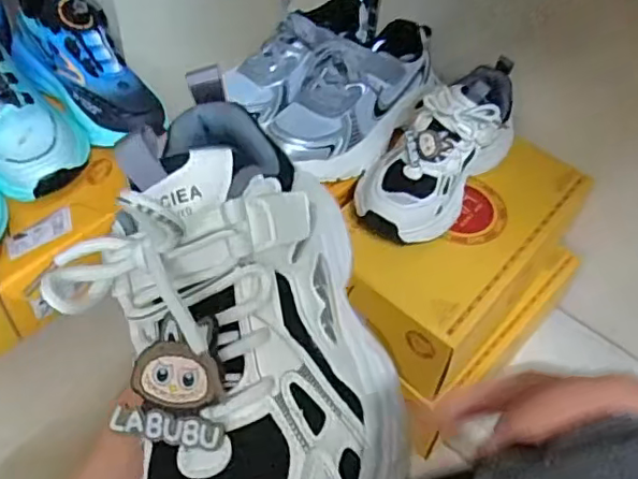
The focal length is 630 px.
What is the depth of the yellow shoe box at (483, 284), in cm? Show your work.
Opposite edges: (561, 159), (399, 375)
Real size across the view ≈ 30.4 cm
Size in the image = sqrt((561 - 399)^2 + (375 - 159)^2) = 270 px
Depth = focal length * real size / size in the image = 630 * 30.4 / 270 = 70.9 cm
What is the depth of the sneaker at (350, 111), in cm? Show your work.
Opposite edges: (409, 20), (300, 167)
Real size across the view ≈ 20.6 cm
Size in the image = sqrt((409 - 300)^2 + (167 - 20)^2) = 183 px
Depth = focal length * real size / size in the image = 630 * 20.6 / 183 = 70.9 cm
